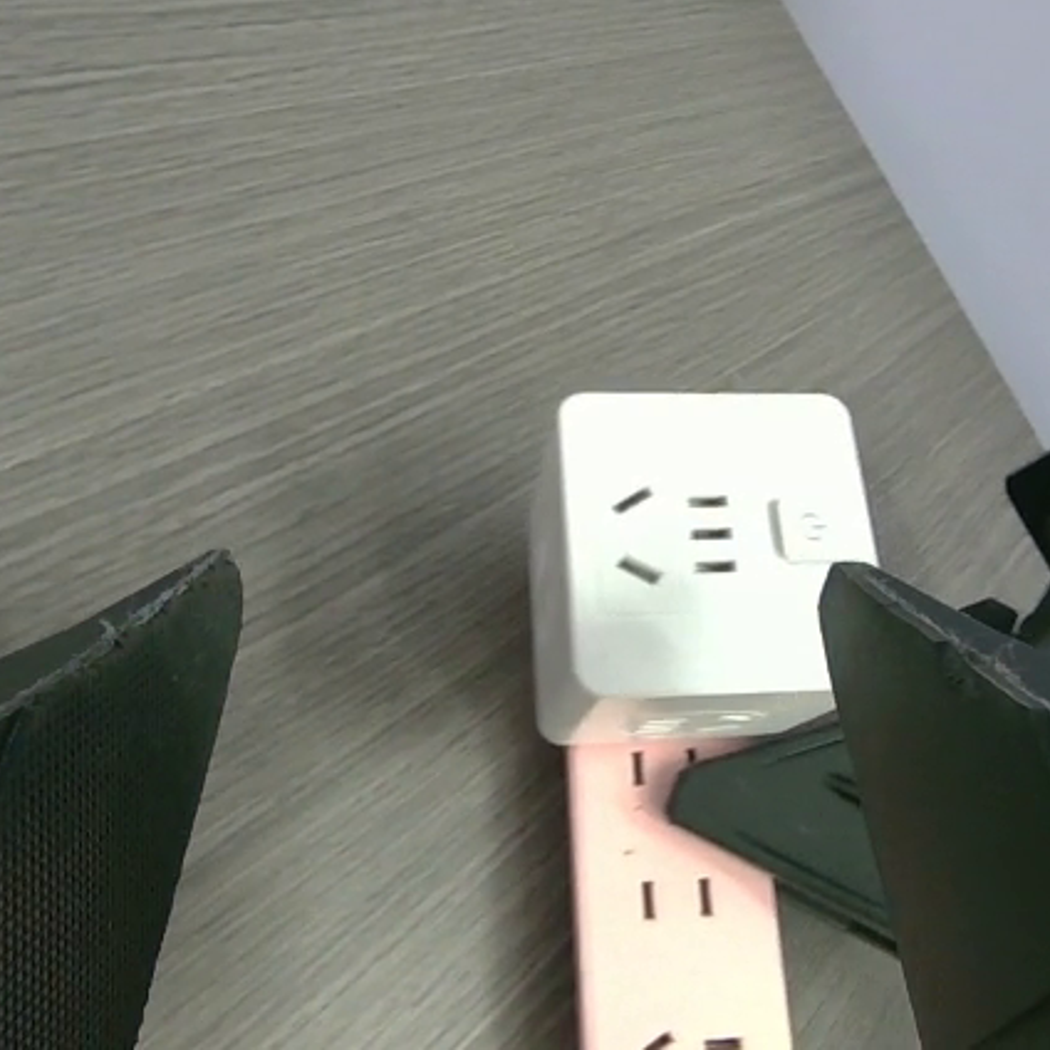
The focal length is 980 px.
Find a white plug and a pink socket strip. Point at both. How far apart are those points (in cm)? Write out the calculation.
White plug: at (694, 516), depth ~ 17.6 cm
Pink socket strip: at (677, 924), depth ~ 21.0 cm
Difference in the image plane ~ 9.1 cm
Depth difference = 21.0 - 17.6 = 3.4 cm
Distance = sqrt(difference in the image plane**2 + depth difference**2) = sqrt(9.1**2 + 3.4**2) = 9.7 cm
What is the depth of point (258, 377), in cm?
23.5
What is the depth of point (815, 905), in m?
0.206
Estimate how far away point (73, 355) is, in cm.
21.1
